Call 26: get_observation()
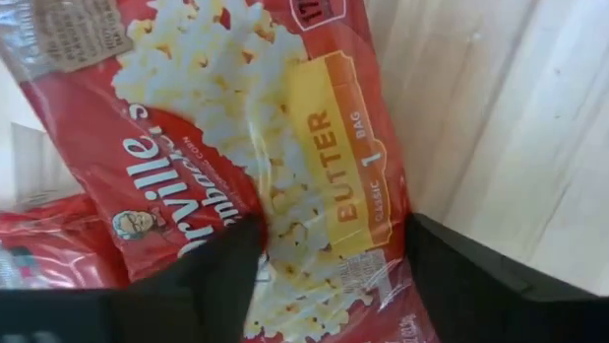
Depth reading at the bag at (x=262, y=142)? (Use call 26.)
93 mm or so.
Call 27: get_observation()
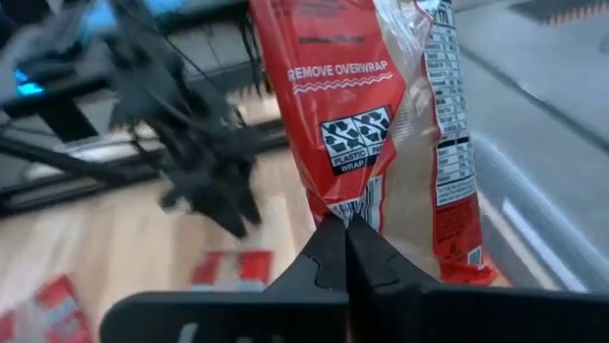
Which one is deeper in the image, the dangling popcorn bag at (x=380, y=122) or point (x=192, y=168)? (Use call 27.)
The farther one is point (x=192, y=168).
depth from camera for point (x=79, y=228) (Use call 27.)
Estimated at 538 mm.
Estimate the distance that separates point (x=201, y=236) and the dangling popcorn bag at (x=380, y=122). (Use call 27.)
Somewhere around 432 mm.
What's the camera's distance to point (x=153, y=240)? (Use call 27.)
The depth is 495 mm.
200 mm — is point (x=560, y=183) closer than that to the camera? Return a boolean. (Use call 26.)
True
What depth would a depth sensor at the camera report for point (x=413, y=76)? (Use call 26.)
The depth is 91 mm.
